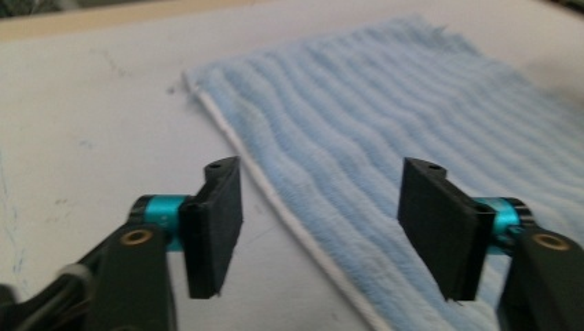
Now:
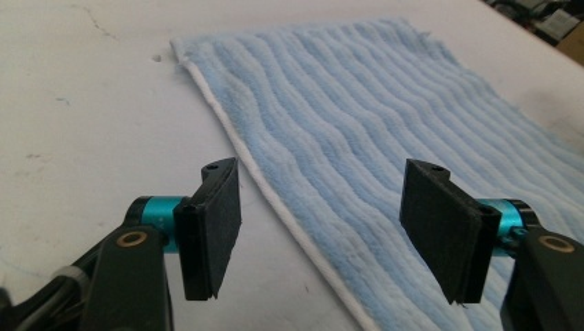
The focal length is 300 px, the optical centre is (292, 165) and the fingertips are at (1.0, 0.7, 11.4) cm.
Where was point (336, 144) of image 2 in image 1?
[354, 157]
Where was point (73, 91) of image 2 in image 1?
[95, 134]
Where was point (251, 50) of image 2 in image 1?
[261, 70]
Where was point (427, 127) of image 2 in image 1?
[452, 127]
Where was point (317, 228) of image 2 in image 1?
[340, 250]
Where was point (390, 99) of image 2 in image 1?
[409, 103]
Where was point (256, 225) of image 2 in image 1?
[277, 251]
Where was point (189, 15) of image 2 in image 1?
[198, 44]
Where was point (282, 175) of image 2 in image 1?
[300, 197]
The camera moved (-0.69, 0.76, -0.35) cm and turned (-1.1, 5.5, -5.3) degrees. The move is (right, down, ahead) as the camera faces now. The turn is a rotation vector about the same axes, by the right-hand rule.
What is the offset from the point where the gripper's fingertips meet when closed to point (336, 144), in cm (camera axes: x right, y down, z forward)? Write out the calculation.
In image 1: (354, 157)
Lens distortion: small
Corrected for the turn = (354, 157) rotated by (1.1, -5.5, 5.3) degrees = (325, 156)
Shift in y = 156 - 144 = 12 px
Pixels from centre = 156 - 165 = -9 px
Depth = (focal length * move down - pixels from centre * move ahead) / shift = (300 * 0.76 - (-9) * (-0.35)) / 12 = (228 - 3.15) / 12 = 224.85 / 12 = 18.7 cm
Right of the camera = (x - centre x) * depth / focal length = (336 - 292) * 18.7 / 300 = 2.7 cm
Down from the camera = (y - centre y) * depth / focal length = (144 - 165) * 18.7 / 300 = -1.3 cm
Offset = (right, down, depth) - fingertips = (2.7, -1.3, 18.7) - (1.0, 0.7, 11.4) = (1.7, -2.0, 7.3) cm
Between the fingers? no
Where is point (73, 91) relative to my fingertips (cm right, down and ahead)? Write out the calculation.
In image 1: (95, 134)
Lens distortion: small
Corrected for the turn = (95, 134) rotated by (1.1, -5.5, 5.3) degrees = (55, 105)
Shift in x = 55 - 73 = -18 px
Pixels from centre = 55 - 292 = -237 px
Depth = (focal length * move right - pixels from centre * move ahead) / shift = (300 * (-0.69) - (-237) * (-0.35)) / (-18) = (-207 - 82.95) / (-18) = -289.95 / (-18) = 16.1 cm
Right of the camera = (x - centre x) * depth / focal length = (73 - 292) * 16.1 / 300 = -11.8 cm
Down from the camera = (y - centre y) * depth / focal length = (91 - 165) * 16.1 / 300 = -4.0 cm
Offset = (right, down, depth) - fingertips = (-11.8, -4.0, 16.1) - (1.0, 0.7, 11.4) = (-12.8, -4.7, 4.7) cm
Between the fingers? no
